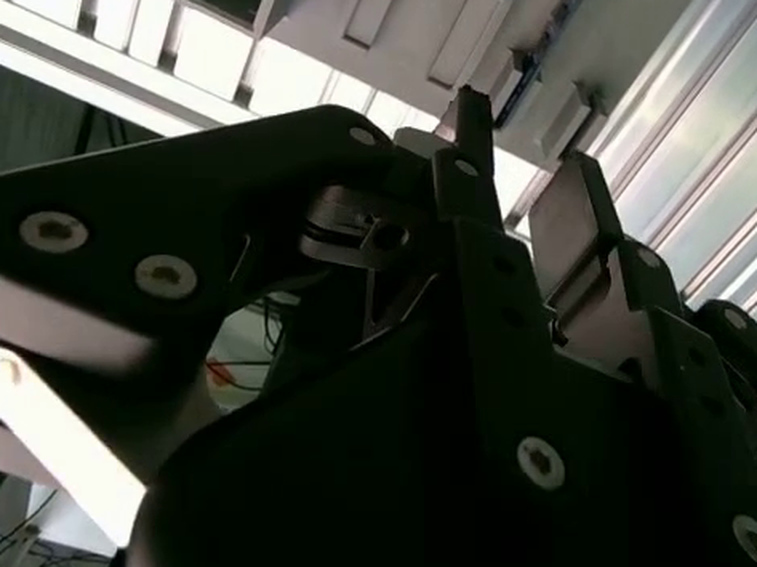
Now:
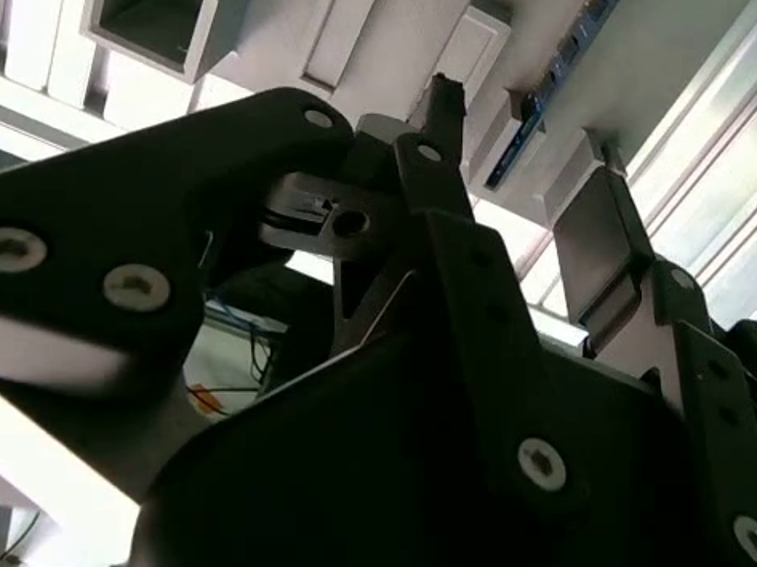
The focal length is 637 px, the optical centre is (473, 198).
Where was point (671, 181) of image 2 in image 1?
[648, 130]
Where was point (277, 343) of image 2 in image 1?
[289, 315]
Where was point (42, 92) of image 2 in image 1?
[123, 52]
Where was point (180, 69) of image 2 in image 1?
[250, 28]
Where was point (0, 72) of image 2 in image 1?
[90, 36]
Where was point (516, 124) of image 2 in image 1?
[517, 74]
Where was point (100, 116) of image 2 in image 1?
[170, 72]
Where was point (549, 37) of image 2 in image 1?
[545, 4]
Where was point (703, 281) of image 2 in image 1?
[677, 218]
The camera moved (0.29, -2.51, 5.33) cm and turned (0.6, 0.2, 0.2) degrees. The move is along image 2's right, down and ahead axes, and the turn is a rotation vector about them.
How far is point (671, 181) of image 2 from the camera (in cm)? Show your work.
Same point in image 1: (648, 130)
Lens distortion: small
Corrected for the turn = (648, 130) rotated by (-0.6, -0.2, -0.2) degrees = (645, 136)
Parallax in y = 136 − 181 = -45 px
Pixels from centre = 136 − 198 = -62 px
Depth = (focal length × move down − pixels from centre × move ahead) / parallax = (637 × (-2.51) − (-62) × 5.33) / (-45) = (-1598.87 − (-330.46)) / (-45) = -1268.41 / (-45) = 28.2 cm
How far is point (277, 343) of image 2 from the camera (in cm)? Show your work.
Same point in image 1: (289, 315)
Lens distortion: small
Corrected for the turn = (289, 315) rotated by (-0.6, -0.2, -0.2) degrees = (287, 323)
Parallax in y = 323 − 343 = -20 px
Pixels from centre = 323 − 198 = 125 px
Depth = (focal length × move down − pixels from centre × move ahead) / parallax = (637 × (-2.51) − 125 × 5.33) / (-20) = (-1598.87 − 666.25) / (-20) = -2265.12 / (-20) = 113.3 cm
